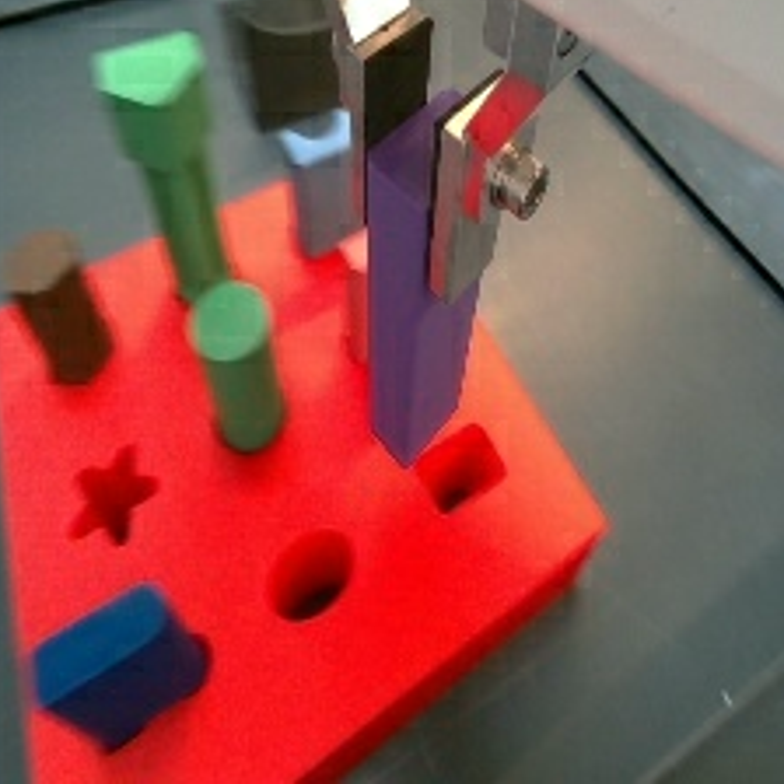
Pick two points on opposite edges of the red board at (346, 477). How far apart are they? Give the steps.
Physical size ≈ 24.8 cm
Edge pixels: (8, 514), (561, 455)
Apparent size = √((561 - 8)² + (514 - 455)²) = 556 px
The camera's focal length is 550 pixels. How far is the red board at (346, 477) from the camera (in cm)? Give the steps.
Depth = focal length · physical size / apparent size = 550 · 24.8 / 556 = 24.5 cm
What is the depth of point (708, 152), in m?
0.414
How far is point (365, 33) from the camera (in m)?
0.129
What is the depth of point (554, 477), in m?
0.250
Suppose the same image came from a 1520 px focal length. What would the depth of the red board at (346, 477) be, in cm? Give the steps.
Depth = focal length · physical size / apparent size = 1520 · 24.8 / 556 = 67.8 cm
